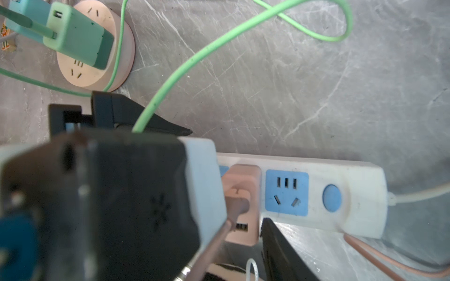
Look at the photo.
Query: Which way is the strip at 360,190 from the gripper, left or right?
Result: right
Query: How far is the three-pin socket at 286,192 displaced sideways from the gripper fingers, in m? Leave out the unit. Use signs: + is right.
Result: 0.06
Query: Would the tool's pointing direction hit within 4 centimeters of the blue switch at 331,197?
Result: no
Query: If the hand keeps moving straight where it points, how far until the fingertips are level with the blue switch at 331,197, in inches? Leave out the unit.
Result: 1
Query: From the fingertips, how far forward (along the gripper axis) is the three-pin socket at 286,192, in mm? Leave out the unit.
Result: 34
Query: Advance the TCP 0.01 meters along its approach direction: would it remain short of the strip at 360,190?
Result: yes
